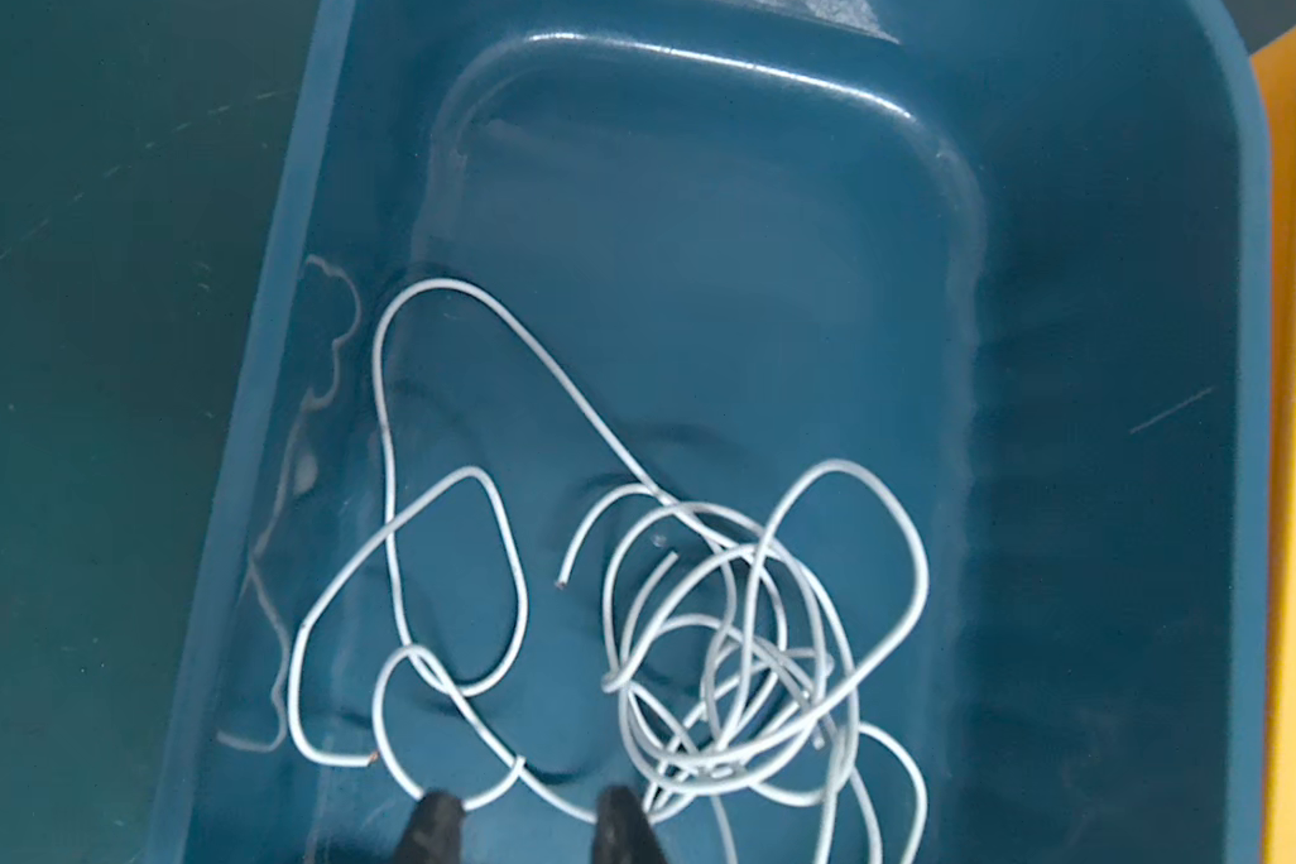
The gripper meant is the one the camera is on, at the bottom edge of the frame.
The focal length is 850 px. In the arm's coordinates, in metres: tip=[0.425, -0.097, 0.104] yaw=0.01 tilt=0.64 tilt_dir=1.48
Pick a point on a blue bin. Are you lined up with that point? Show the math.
Blue bin: pixel (1097, 293)
Spot straight below the gripper: (480, 691)
Error right in the picture ≈ 0.123 m
Error up in the picture ≈ 0.076 m
Picture right, in the arm's axes = (cos(yaw), sin(yaw)) = (cos(0.01), sin(0.01)) = (1.000, 0.010)
Picture up, in the arm's axes = (-sin(yaw), cos(yaw)) = (-0.010, 1.000)
Move = error right × picture right + error up × picture up = 0.123 × (1.000, 0.010) + 0.076 × (-0.010, 1.000) = (0.122, 0.077) m
Target = tip + move = (0.425, -0.097) + (0.122, 0.077) = (0.547, -0.020) m
Distance to move = √(0.122² + 0.077²) = 0.144 m
Lined up (within 0.02 m)? 0.144 ≥ 0.02, so no
